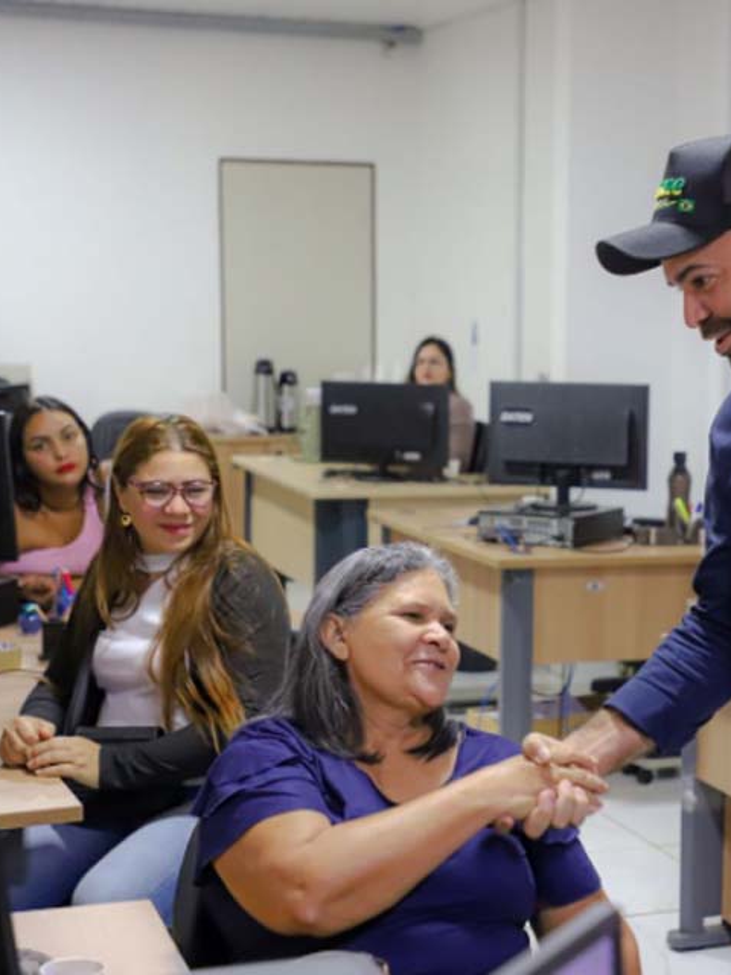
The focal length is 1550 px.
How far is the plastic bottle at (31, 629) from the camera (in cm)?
360.2
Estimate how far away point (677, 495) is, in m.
5.125
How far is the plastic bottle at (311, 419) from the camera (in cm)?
700.4
